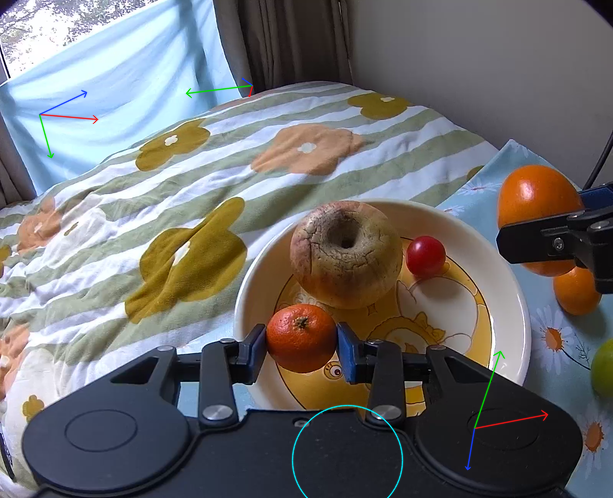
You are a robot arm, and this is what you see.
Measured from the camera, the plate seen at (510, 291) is 163 mm away.
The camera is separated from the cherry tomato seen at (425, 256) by 194 mm.
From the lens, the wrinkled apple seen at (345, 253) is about 163 mm away.
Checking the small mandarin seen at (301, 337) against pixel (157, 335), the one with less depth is the small mandarin seen at (301, 337).
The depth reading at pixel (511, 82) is 539 mm.
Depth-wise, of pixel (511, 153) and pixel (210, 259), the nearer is pixel (511, 153).
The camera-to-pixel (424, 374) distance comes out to 91 mm.
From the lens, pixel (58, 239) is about 613 mm away.
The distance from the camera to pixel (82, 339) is 410 mm.
